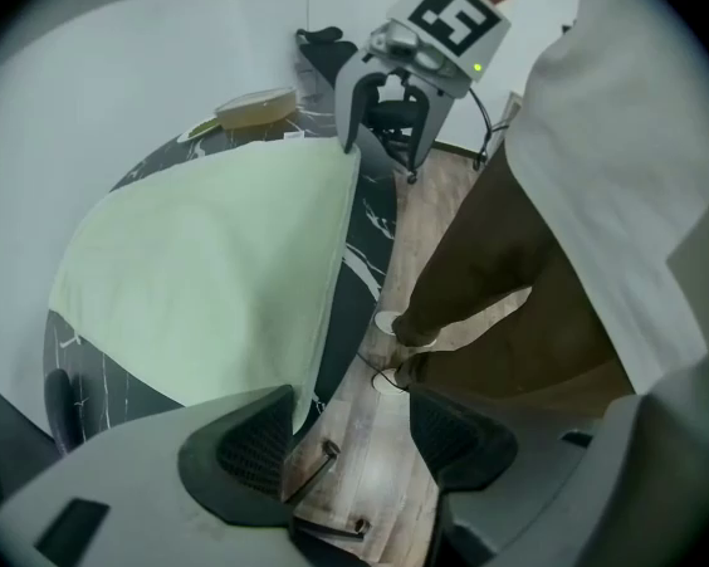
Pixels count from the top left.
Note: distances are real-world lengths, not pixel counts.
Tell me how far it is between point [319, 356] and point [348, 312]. about 1.3in
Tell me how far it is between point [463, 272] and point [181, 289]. about 15.0in
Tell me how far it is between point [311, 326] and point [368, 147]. about 8.9in
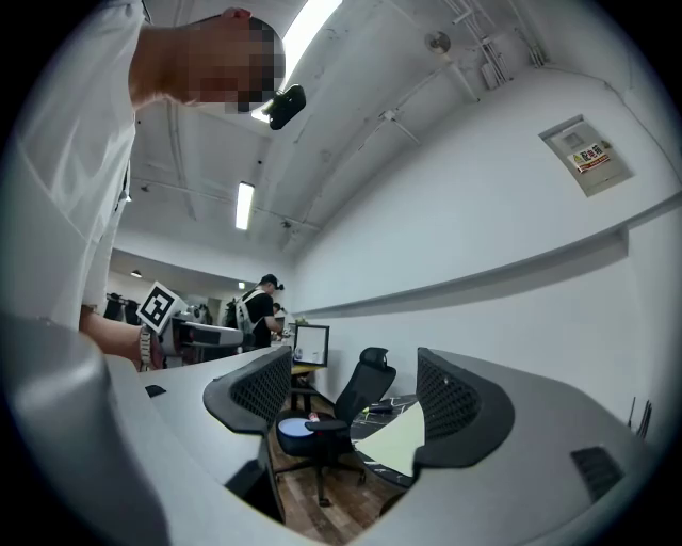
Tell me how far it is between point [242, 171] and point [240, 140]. about 23.0in
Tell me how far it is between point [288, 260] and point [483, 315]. about 170.1in
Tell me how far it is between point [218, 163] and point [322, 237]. about 89.5in
